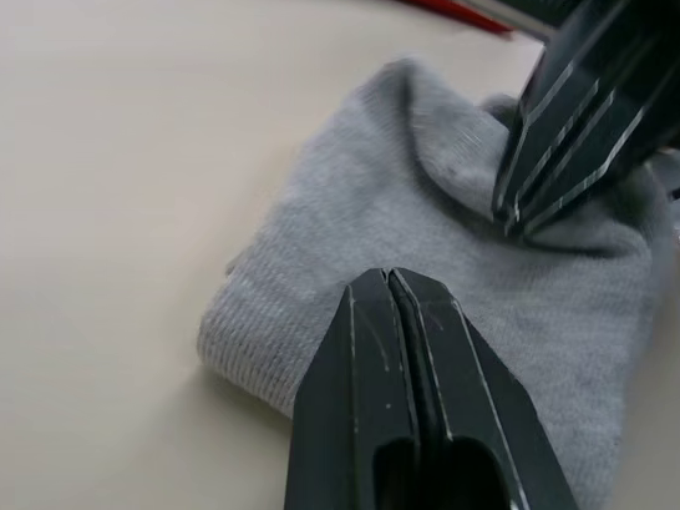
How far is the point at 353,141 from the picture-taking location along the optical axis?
12.2 centimetres

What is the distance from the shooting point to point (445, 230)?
0.12 m

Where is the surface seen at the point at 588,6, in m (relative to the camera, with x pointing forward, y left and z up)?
(0.112, -0.058, 0.058)

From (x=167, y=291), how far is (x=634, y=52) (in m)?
0.11

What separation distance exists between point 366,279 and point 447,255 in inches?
1.51

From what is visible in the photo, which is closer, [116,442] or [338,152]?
[116,442]

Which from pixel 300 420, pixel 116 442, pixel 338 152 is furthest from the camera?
pixel 338 152

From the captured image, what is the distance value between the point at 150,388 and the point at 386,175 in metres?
0.07

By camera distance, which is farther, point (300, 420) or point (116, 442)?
point (116, 442)

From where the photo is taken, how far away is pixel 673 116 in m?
0.10

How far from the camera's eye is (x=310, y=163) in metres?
0.12

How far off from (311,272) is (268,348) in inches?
0.71

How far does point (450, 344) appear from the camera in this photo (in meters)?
0.07

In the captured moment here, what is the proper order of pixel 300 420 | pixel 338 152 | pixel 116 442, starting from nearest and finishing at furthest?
pixel 300 420
pixel 116 442
pixel 338 152

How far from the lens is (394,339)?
6.9 cm

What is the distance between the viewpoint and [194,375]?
0.09 meters

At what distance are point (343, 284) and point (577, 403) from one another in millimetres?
48

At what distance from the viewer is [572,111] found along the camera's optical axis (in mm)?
105

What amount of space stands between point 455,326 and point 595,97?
2.62 inches

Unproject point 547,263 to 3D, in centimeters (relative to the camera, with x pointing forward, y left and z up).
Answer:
(11.2, -4.7, -0.2)

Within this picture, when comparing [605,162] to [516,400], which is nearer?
[516,400]

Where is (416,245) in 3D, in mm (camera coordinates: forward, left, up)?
(113, -18, 2)

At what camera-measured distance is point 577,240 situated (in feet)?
0.37
